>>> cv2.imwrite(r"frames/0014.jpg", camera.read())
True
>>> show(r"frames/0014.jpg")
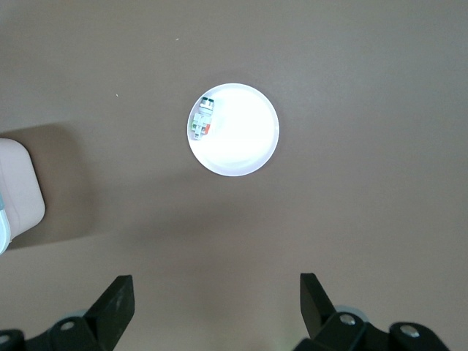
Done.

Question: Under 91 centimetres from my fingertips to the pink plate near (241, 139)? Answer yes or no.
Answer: Yes

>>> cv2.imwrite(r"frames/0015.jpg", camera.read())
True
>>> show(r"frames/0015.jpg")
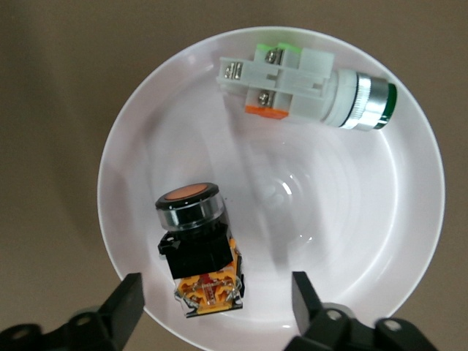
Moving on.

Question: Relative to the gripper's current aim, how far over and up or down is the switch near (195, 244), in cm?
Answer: Left by 1.0 centimetres, up by 2.7 centimetres

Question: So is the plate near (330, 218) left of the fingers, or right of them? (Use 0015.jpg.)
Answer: Right

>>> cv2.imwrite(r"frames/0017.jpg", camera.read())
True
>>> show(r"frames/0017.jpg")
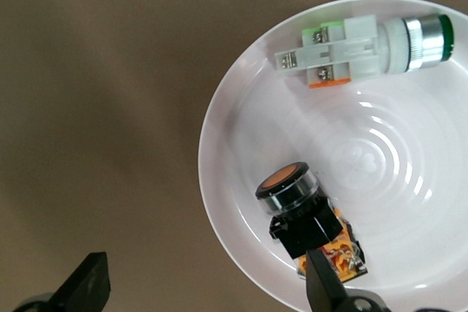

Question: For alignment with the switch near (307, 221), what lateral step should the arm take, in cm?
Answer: Right by 5.3 centimetres

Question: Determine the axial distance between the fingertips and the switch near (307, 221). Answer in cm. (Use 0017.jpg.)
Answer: About 1.9 centimetres

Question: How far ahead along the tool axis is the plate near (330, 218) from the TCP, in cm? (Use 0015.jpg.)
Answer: About 0.7 centimetres

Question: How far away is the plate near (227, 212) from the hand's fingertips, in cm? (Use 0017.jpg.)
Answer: About 5.1 centimetres

